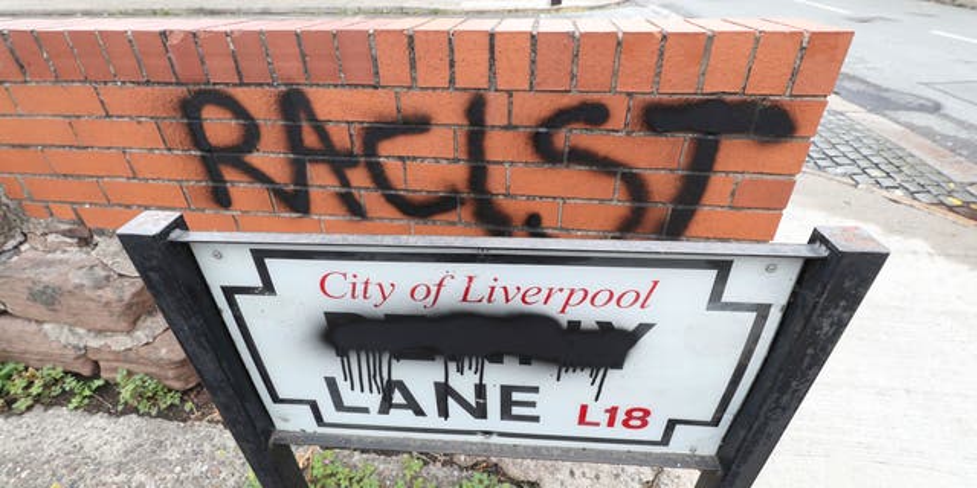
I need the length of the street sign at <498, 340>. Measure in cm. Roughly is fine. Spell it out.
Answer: seventy-nine centimetres
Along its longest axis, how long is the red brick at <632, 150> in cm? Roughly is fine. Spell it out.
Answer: twenty-one centimetres
